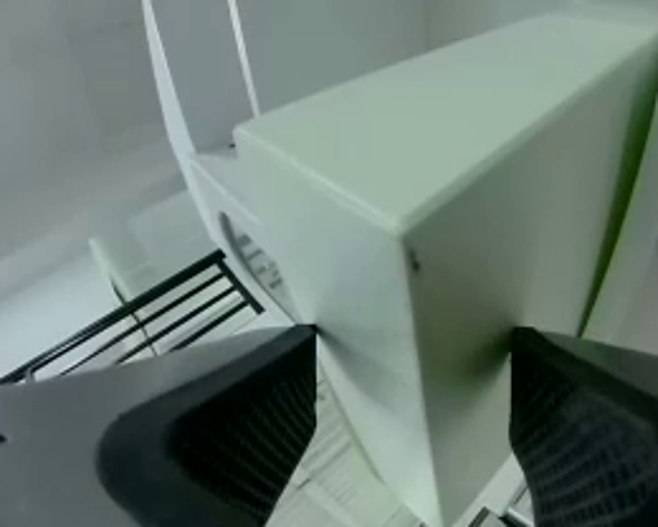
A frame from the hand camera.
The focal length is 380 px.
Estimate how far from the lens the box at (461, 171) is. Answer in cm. ~5.9 cm.
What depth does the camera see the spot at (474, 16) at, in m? ~0.329 m.
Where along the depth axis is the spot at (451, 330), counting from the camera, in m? ~0.078 m.
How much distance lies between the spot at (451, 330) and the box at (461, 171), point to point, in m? ~0.035 m.
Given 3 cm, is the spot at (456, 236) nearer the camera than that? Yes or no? No.
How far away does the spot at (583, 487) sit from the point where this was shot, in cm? ~6.7 cm.
